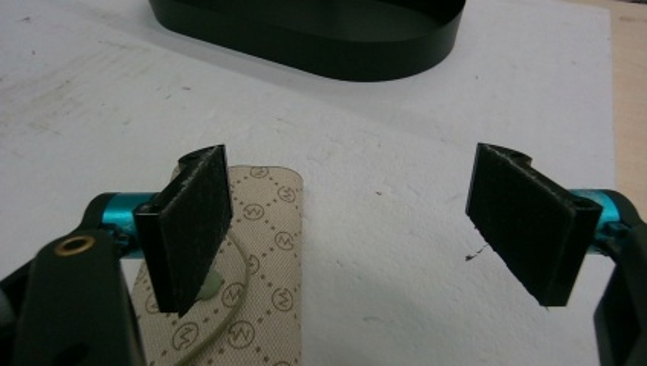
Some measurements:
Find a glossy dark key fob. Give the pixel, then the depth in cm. I'd need a view that shows the glossy dark key fob, and this one doesn't.
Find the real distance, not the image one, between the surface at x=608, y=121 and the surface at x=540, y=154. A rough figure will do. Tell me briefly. Looks like 5 cm.
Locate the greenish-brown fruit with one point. This image doesn't seem to have a greenish-brown fruit in it.
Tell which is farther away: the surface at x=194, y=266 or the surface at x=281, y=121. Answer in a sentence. The farther one is the surface at x=281, y=121.
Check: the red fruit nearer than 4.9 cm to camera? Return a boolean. I don't see the red fruit anywhere in the frame.
